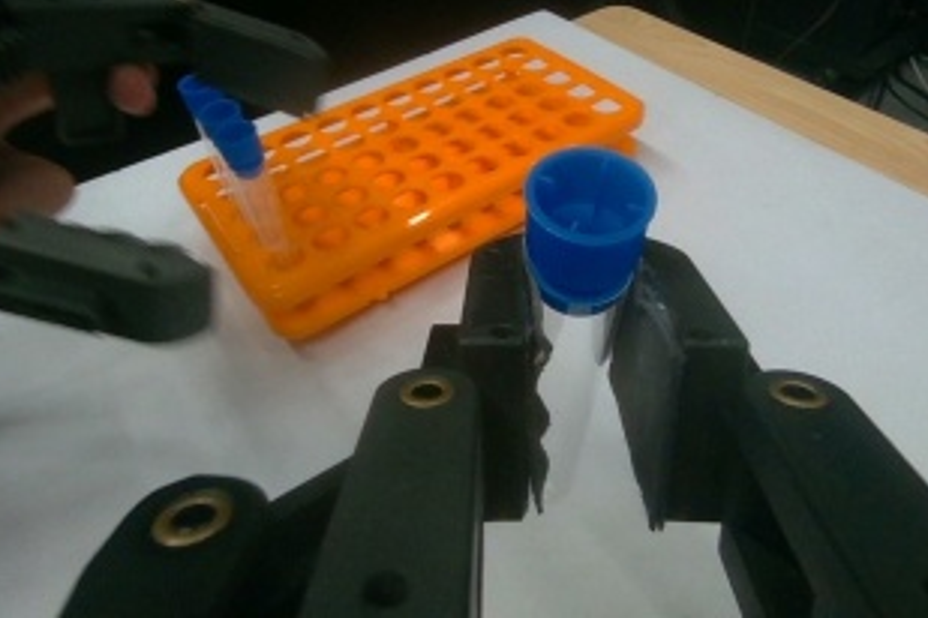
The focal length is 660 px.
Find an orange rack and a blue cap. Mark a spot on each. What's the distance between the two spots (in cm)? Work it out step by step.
Orange rack: at (397, 172), depth ≈ 34.6 cm
Blue cap: at (587, 190), depth ≈ 8.1 cm
Difference across the image ≈ 7.7 cm
Depth difference = 34.6 − 8.1 = 26.5 cm
Total distance = √(difference across the image² + depth difference²) = √(7.7² + 26.5²) = 27.6 cm
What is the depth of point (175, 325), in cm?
13.2
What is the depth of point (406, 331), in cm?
32.8
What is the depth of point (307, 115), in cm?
20.9
